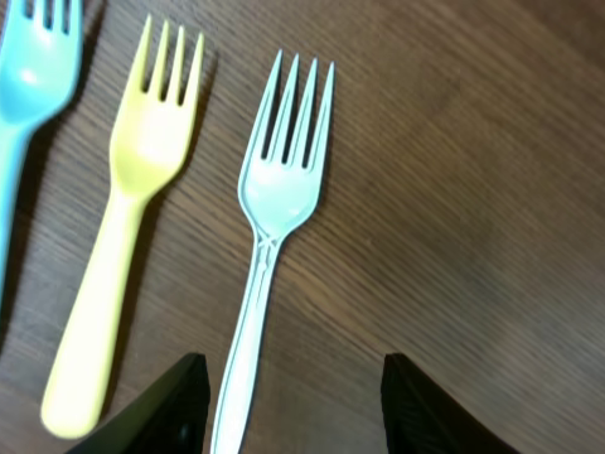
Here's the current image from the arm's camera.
Given the location of the blue fork at [37, 64], the move that brings the yellow fork at [151, 133] there in camera terms is 36 mm left, 21 mm up and 7 mm back.
direction to move the white plastic fork at [280, 182] to reach the blue fork at [37, 64], left or right: left
The answer for where the white plastic fork at [280, 182] is vertically in the image relative to the blue fork at [37, 64] is down.
